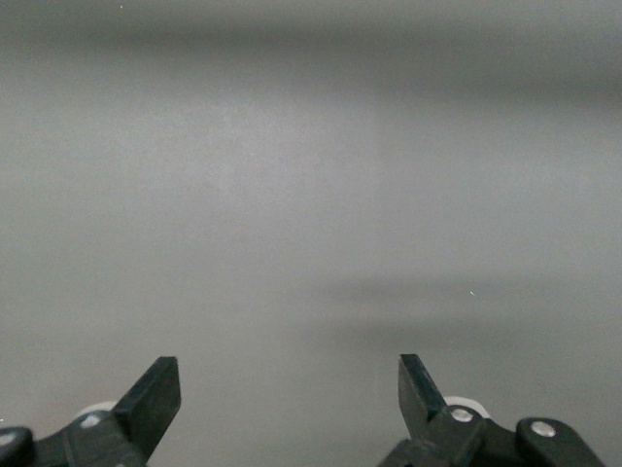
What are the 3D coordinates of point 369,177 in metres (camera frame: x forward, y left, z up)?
(0.525, -0.078, 0.084)

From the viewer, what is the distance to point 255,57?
510mm

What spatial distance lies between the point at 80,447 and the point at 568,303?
619 mm

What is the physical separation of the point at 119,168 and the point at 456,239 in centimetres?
48.6

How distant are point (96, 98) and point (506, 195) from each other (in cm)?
58.7

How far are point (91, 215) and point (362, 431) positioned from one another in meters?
0.506

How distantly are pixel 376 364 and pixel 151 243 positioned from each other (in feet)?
1.215

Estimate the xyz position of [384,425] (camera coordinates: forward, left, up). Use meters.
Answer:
(0.561, -0.105, -0.281)

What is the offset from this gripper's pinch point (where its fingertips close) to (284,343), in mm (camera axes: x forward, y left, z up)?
(386, 33, -93)

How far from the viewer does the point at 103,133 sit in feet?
1.710

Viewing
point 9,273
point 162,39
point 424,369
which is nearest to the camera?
point 424,369

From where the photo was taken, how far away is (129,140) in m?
0.522

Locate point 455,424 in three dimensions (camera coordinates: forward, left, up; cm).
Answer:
(10.1, -3.8, -5.1)

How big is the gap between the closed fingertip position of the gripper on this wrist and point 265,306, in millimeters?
387

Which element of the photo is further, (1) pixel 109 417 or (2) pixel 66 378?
(2) pixel 66 378

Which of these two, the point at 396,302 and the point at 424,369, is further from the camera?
the point at 396,302

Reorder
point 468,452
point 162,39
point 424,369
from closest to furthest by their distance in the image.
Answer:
point 468,452 → point 424,369 → point 162,39

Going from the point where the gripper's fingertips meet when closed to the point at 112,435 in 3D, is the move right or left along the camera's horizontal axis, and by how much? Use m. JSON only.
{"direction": "left", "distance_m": 0.044}

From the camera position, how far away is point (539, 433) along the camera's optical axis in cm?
9.5

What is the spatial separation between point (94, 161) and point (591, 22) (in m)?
0.704

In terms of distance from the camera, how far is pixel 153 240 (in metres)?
0.536

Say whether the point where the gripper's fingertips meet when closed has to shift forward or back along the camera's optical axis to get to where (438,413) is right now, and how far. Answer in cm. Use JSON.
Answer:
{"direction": "back", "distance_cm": 5.3}

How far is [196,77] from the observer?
0.513 m

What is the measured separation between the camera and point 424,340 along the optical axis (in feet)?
1.797

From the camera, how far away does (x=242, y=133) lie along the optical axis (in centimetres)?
52.0

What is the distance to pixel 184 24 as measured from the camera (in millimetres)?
506
